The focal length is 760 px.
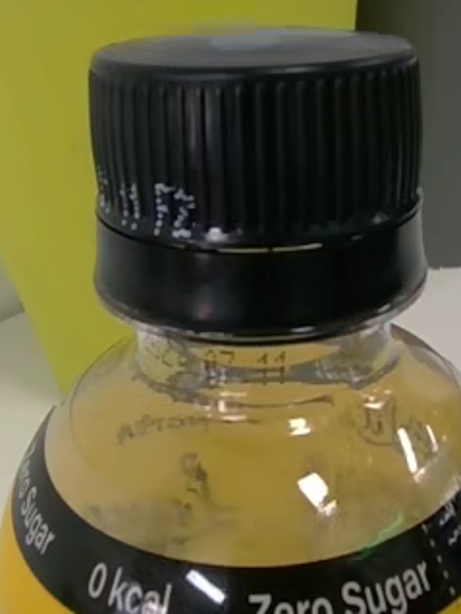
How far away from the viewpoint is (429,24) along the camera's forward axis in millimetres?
364

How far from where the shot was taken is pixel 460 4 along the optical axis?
354mm

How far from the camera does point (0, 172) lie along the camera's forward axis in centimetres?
29.1

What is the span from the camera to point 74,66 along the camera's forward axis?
24.6 centimetres

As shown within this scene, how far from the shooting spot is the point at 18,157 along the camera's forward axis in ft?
0.917

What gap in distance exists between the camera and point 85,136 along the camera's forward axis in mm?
263

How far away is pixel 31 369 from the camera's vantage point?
1.376ft

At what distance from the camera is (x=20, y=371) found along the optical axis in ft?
1.374

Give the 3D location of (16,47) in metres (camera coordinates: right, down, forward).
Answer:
(-0.069, -0.083, 0.245)

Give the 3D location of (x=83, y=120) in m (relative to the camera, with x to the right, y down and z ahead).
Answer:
(-0.049, -0.063, 0.259)

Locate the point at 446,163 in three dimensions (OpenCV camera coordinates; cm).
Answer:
(12.0, -8.0, 41.2)

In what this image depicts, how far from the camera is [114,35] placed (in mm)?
238
